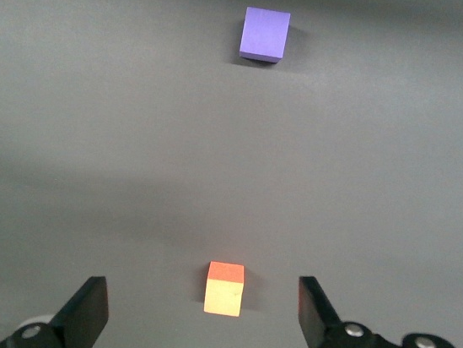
Operator: Considering only the image's vertical axis, to reach the purple block at x=265, y=25, which way does the cube at x=226, y=277 need to move?
A) up
B) down
Robot: A)
Operator: Would you say the purple block at x=265, y=25 is narrower than 40 mm?
A) No
B) Yes
Robot: A)
Operator: width of the cube at x=226, y=277 less than 140 mm?
A) No
B) Yes
Robot: B)
